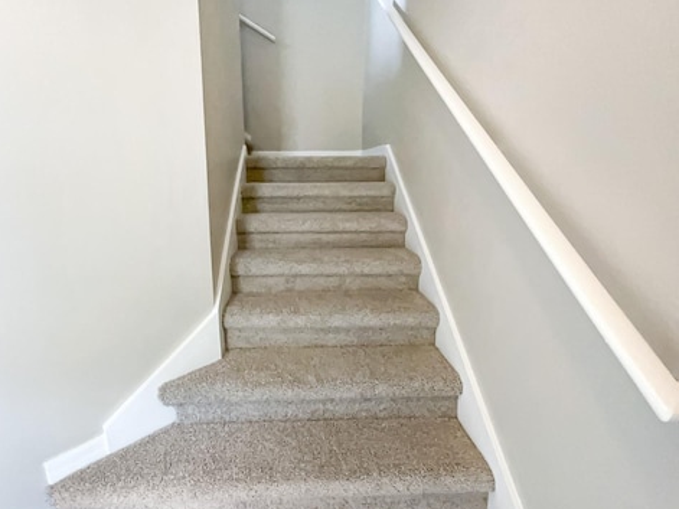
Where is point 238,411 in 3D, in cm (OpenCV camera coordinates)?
(-33, 52, 148)

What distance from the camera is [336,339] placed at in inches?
68.0

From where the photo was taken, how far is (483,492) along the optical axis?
1.31 metres

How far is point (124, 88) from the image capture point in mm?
1181

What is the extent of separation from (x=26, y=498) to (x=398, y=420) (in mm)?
1098

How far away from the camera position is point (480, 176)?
1357 millimetres

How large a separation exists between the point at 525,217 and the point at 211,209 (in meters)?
0.97

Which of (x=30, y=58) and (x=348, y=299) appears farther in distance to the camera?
(x=348, y=299)

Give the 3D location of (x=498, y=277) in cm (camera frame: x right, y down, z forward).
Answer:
(43, 6, 127)

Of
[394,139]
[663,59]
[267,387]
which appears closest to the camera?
[663,59]

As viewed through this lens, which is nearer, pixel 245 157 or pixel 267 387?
pixel 267 387

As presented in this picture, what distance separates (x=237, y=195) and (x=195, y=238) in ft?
2.46

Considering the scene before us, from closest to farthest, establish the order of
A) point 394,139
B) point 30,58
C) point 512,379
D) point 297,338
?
point 30,58, point 512,379, point 297,338, point 394,139

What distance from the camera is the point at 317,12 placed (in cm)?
308

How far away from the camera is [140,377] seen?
1384mm

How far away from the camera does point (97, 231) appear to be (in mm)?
1197

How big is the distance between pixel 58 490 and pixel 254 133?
8.24 ft

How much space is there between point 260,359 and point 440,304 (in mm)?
685

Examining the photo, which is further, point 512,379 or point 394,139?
point 394,139

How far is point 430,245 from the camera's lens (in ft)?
6.08

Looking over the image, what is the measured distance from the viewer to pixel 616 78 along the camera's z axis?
2.73 ft

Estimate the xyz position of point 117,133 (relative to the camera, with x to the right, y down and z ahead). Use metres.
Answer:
(-0.60, -0.33, 1.19)

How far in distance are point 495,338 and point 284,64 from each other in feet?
8.32
